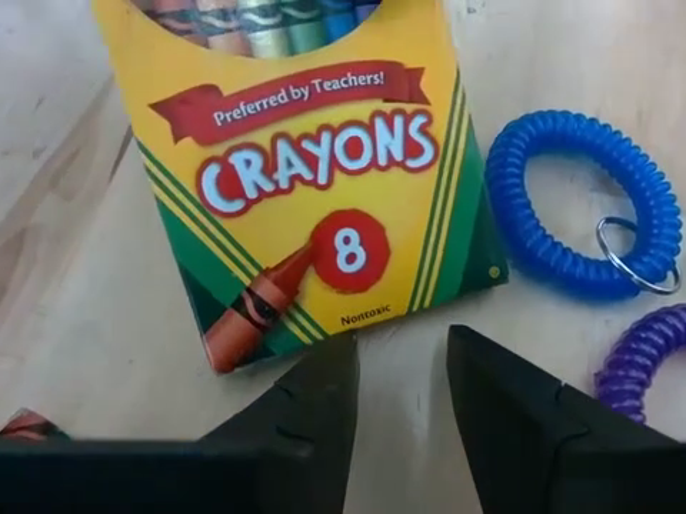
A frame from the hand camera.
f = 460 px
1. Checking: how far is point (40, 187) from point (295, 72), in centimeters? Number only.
8.2
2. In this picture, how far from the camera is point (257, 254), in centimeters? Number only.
9.8
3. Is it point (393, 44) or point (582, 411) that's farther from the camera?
point (393, 44)
